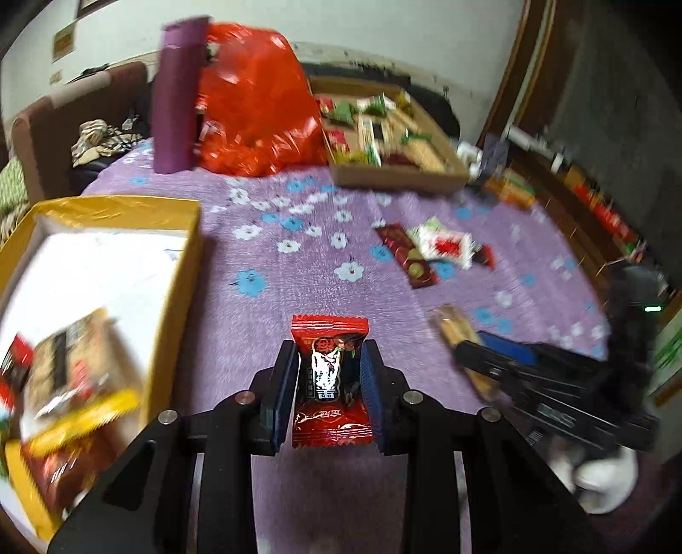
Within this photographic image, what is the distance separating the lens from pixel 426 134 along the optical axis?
39.0 cm

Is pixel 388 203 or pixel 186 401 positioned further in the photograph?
pixel 388 203

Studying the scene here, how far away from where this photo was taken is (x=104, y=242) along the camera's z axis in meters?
0.186

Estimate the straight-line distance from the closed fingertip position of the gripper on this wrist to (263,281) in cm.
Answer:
9.9

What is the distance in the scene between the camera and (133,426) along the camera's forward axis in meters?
0.109

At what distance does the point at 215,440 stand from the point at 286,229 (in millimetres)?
217

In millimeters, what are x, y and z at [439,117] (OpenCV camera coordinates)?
(651, -950, 1230)

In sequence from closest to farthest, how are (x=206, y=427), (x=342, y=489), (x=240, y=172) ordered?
1. (x=206, y=427)
2. (x=342, y=489)
3. (x=240, y=172)

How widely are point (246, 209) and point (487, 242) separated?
0.312 meters

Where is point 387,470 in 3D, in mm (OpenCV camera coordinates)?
(37, 119, 129)

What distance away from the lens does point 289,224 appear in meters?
0.255

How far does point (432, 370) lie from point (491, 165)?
0.404 m

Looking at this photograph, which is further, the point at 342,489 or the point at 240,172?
the point at 240,172

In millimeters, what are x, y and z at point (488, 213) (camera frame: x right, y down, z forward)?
(272, -112, 376)

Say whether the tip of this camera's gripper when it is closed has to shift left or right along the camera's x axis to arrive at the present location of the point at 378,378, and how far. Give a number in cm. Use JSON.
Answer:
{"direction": "right", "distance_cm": 1.8}

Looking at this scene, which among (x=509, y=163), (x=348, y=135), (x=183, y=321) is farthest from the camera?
(x=509, y=163)

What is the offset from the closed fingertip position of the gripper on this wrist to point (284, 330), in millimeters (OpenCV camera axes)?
(-31, 2, 53)

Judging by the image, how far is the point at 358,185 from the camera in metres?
0.315

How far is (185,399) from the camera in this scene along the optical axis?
13.5 cm

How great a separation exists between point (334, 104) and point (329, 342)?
1.453 ft

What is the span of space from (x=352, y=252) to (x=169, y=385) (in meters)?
0.193

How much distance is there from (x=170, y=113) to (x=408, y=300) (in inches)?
13.70

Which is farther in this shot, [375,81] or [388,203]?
[375,81]

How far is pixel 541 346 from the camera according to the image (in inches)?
6.46

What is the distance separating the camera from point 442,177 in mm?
318

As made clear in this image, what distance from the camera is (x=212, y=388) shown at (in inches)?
5.70

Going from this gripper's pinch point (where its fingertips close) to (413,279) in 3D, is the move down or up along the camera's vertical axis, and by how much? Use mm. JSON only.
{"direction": "up", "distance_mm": 35}
